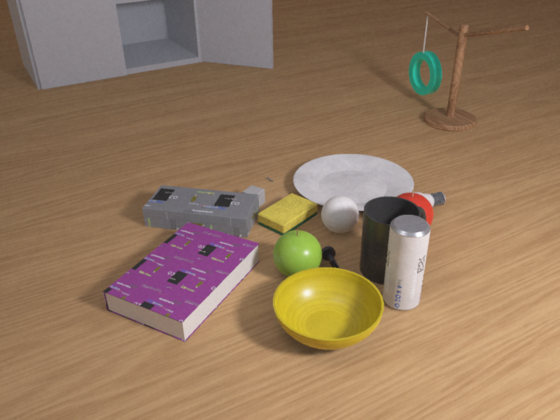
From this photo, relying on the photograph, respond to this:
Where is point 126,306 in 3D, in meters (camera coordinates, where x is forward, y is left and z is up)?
(0.778, 0.216, -0.136)

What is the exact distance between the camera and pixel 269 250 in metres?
0.925

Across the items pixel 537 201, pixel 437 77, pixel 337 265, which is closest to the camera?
pixel 337 265

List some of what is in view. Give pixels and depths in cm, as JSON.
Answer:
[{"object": "can", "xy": [405, 262], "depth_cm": 74.5}, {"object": "bolt", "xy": [330, 255], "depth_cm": 88.1}, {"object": "book", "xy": [183, 280], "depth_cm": 80.3}]

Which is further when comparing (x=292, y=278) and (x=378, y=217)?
(x=378, y=217)

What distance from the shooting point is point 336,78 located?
1.696m

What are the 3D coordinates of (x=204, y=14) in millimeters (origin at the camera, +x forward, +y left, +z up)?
(1772, 244, 627)

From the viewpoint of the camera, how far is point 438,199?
1.008m

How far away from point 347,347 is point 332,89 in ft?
3.371

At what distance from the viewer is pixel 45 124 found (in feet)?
4.621

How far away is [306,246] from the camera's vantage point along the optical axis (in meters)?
0.823

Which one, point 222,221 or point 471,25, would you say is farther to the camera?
point 471,25

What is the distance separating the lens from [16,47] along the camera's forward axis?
6.756 feet

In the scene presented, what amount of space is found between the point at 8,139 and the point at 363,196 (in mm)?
870

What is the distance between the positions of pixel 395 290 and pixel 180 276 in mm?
309

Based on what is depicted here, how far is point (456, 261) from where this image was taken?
2.925ft

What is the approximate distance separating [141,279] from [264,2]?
3.771 ft

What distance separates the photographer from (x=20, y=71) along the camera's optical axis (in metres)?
1.805
